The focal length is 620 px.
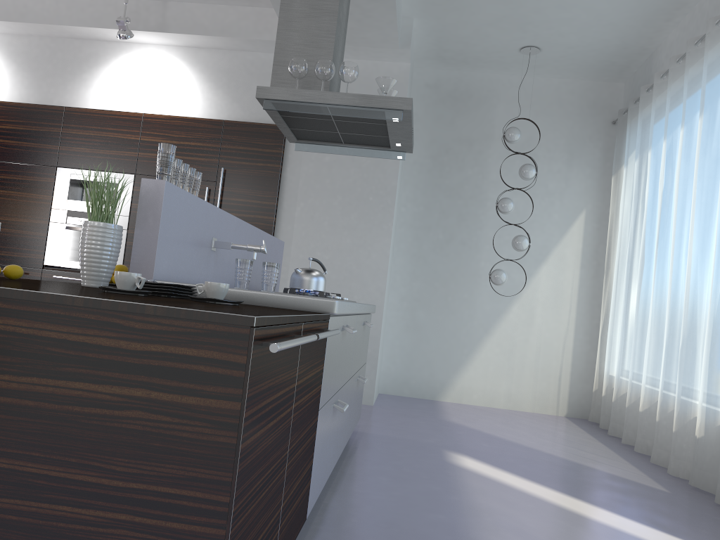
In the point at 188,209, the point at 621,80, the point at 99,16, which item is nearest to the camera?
the point at 188,209

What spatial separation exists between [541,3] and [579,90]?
5.62ft

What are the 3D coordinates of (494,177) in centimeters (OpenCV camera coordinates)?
(142, -97, 657)

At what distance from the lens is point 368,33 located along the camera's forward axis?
17.4ft

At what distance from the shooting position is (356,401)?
4020mm

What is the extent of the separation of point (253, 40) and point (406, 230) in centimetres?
241

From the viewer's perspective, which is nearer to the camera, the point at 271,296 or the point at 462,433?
the point at 271,296

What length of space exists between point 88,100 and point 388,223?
3197mm

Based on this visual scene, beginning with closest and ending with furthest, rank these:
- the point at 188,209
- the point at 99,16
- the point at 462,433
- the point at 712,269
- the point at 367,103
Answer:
1. the point at 188,209
2. the point at 367,103
3. the point at 712,269
4. the point at 462,433
5. the point at 99,16

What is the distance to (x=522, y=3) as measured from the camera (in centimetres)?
512

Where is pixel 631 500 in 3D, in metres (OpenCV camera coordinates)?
(1.49, 1.26, 3.43)

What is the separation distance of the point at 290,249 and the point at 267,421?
442cm

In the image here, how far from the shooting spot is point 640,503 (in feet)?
11.1

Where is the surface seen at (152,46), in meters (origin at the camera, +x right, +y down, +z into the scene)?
(-2.03, -2.19, 6.10)

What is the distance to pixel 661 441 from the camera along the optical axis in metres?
4.39

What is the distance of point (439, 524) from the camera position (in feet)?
8.82

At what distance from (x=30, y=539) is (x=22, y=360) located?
367 mm

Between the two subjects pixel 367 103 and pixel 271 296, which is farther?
pixel 367 103

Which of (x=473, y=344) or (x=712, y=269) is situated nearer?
(x=712, y=269)

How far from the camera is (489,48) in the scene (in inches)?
238

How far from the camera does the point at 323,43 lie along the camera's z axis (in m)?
3.91

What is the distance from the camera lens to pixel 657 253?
15.8 feet

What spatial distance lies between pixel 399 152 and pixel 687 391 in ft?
8.26
